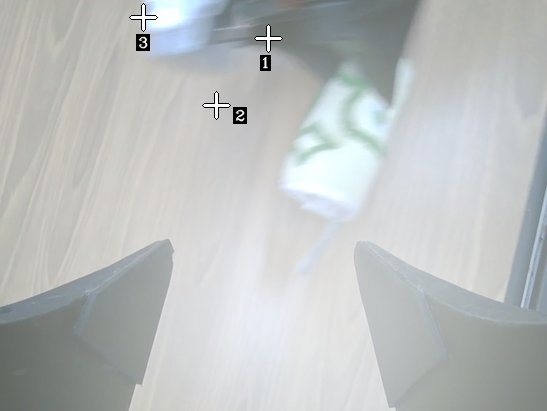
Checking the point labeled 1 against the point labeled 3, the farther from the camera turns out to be the point labeled 3.
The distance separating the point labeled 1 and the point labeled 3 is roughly 20 cm.
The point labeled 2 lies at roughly 31 cm from the camera.
